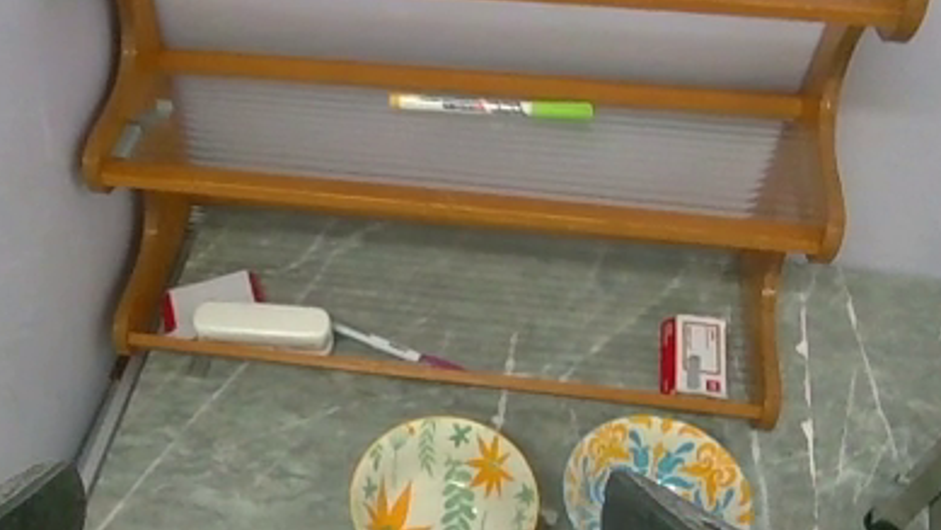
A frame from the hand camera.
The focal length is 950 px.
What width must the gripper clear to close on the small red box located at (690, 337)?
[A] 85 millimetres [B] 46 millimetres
B
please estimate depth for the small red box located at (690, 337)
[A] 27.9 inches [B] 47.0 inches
A
